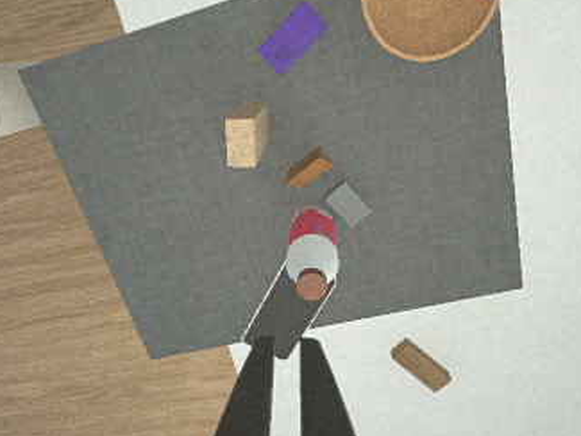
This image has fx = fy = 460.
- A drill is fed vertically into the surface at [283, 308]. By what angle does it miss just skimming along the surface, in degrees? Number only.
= 90
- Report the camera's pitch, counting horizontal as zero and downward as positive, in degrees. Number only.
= 70
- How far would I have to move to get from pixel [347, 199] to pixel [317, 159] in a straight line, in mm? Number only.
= 83
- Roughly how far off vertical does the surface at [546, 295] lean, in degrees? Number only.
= 90
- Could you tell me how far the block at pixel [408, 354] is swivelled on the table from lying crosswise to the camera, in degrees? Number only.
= 41
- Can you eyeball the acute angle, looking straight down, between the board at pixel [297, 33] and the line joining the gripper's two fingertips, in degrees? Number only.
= 45
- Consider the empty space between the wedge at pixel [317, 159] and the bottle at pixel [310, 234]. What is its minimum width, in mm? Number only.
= 25
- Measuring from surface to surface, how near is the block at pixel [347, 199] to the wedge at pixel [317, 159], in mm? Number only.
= 21
